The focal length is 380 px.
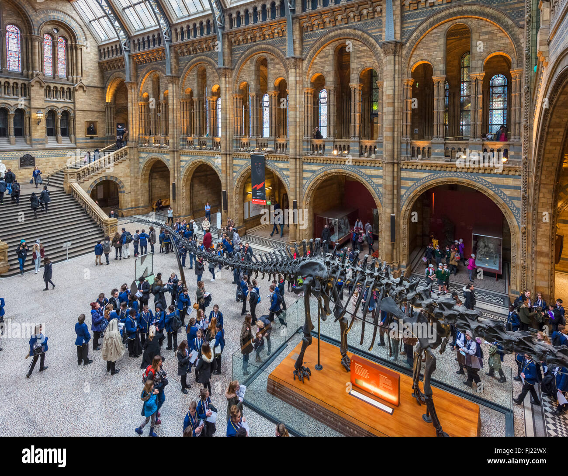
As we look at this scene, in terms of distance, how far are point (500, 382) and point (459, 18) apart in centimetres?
1332

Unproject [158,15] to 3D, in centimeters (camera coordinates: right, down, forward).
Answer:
(-783, -1394, 2366)

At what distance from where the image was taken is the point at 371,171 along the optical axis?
56.5ft

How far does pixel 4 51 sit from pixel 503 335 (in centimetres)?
3201

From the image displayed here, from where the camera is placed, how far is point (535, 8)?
1183cm

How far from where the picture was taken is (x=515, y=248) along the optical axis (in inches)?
537

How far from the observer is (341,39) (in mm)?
17844

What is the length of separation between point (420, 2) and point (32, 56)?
25605mm

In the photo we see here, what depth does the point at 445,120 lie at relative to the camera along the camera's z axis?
1934 cm

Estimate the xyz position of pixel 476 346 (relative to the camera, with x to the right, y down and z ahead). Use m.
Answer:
(4.27, 2.40, 8.37)

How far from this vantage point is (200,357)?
844 centimetres

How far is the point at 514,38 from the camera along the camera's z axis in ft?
44.3

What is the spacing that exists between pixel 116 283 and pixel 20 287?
3680 mm

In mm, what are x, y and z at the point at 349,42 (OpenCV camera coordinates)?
(3029, -9056, 17531)

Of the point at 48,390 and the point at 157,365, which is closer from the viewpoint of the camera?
the point at 157,365

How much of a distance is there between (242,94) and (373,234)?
11524 mm

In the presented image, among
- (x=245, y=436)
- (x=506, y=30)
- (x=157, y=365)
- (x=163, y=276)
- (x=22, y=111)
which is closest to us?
(x=245, y=436)

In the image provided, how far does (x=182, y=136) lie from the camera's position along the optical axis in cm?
2552

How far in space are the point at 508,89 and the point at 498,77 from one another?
2.68 feet

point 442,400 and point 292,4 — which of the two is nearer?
point 442,400

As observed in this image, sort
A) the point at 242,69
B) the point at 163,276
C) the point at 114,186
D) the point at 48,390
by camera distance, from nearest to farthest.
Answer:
the point at 48,390
the point at 163,276
the point at 242,69
the point at 114,186

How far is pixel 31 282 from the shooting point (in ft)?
51.5

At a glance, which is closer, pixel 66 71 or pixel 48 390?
pixel 48 390
